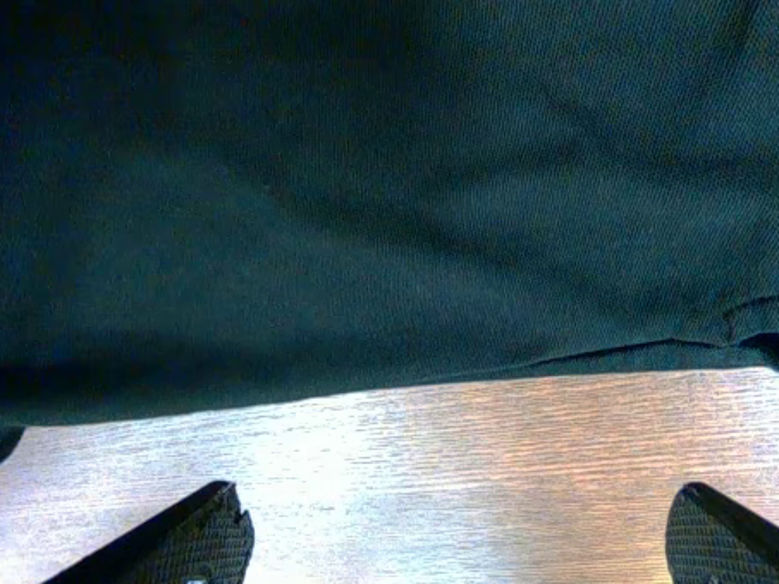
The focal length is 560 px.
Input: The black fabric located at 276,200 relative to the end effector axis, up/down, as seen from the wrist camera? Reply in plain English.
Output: Aligning the fingers with the black fabric located at 276,200, as seen in the wrist camera, takes a vertical move of 0.030 m up.
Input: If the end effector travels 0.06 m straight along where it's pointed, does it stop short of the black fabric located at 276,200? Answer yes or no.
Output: Yes.
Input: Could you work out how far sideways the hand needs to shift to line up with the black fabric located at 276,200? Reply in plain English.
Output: The lateral offset of the black fabric located at 276,200 from the gripper fingertips is 0.056 m left.
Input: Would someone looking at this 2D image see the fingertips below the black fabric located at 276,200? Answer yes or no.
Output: Yes.
